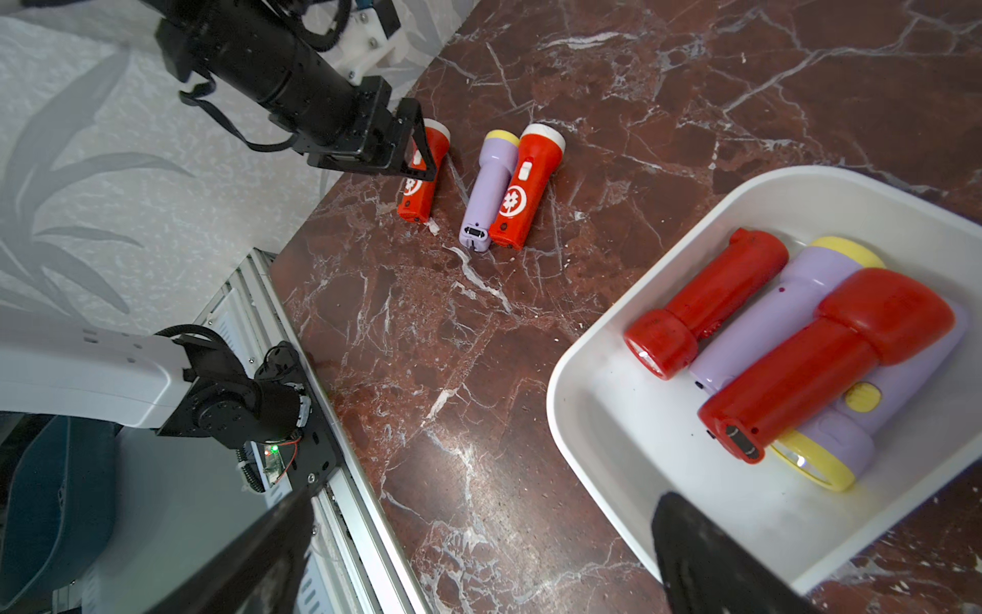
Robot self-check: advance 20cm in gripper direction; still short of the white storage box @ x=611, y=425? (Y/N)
N
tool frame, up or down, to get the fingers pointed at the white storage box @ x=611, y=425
down
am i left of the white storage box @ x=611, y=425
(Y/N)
Y
